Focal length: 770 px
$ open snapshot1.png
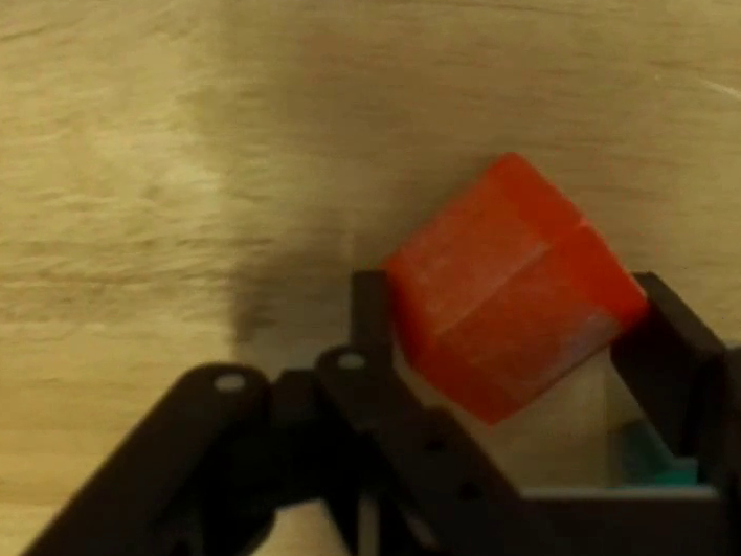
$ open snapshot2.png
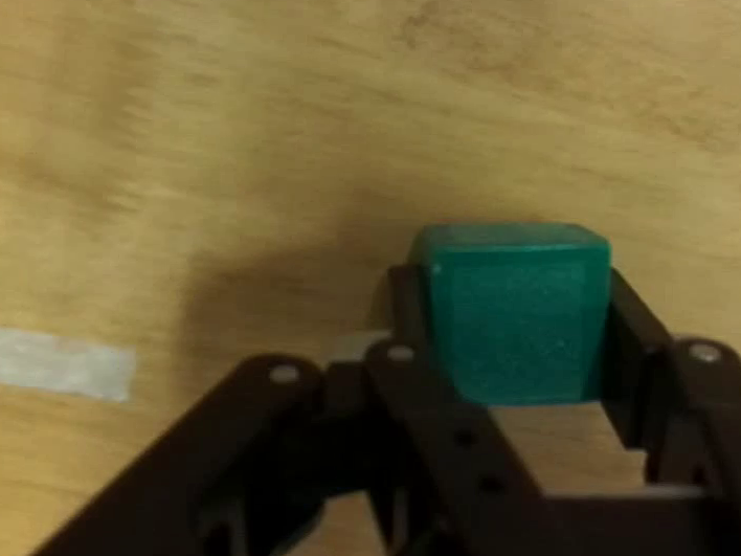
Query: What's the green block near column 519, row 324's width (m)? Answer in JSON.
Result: {"estimate_m": 0.035}
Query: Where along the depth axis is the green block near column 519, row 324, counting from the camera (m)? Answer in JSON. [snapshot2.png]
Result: {"estimate_m": 0.147}
